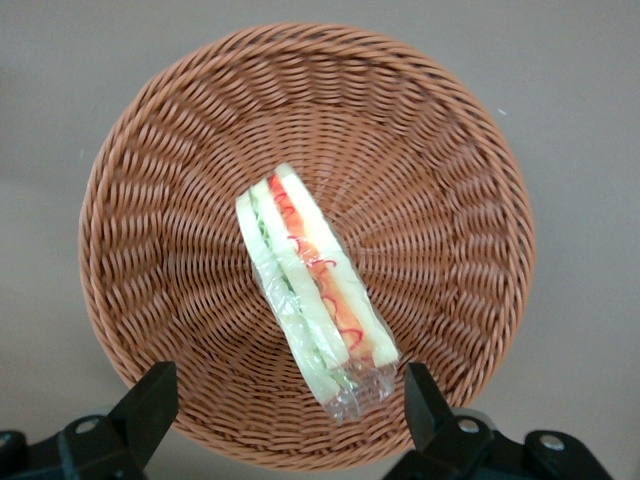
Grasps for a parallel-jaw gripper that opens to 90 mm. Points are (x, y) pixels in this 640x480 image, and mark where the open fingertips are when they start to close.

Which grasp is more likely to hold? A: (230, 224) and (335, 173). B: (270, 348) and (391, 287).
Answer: B

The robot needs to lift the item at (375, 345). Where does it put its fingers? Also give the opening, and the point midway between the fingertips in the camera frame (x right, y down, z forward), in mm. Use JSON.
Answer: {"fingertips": [[275, 351], [378, 270]], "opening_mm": 71, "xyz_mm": [2, 35, 207]}

